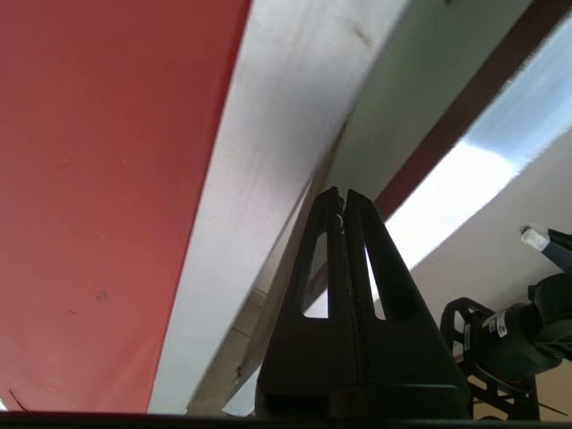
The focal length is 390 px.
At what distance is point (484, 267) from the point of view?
95.5 centimetres

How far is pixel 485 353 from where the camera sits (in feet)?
1.56

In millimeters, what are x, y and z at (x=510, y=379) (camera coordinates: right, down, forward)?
(282, 207, 468)

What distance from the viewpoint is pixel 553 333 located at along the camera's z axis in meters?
0.39

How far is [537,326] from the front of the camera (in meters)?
0.42

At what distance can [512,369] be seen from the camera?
1.495 ft

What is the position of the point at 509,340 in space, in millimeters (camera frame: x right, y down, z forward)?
(268, 151, 446)

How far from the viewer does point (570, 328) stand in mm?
372

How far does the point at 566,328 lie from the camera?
1.230 feet

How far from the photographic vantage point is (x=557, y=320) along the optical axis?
0.38m

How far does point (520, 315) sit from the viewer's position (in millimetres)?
444
